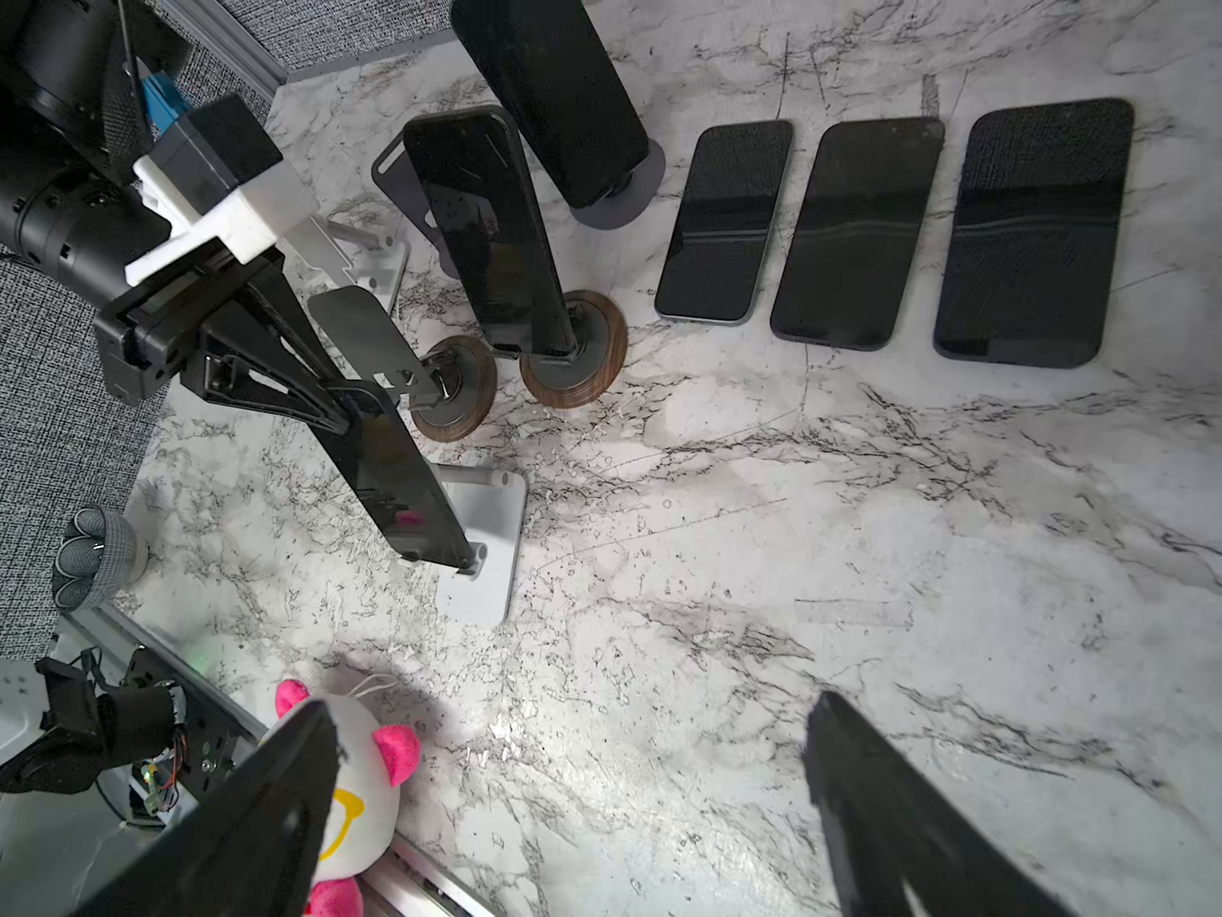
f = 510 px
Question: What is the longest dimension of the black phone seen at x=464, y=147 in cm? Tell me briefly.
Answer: A ruler laid along the black phone seen at x=464, y=147 would read about 14.5 cm.

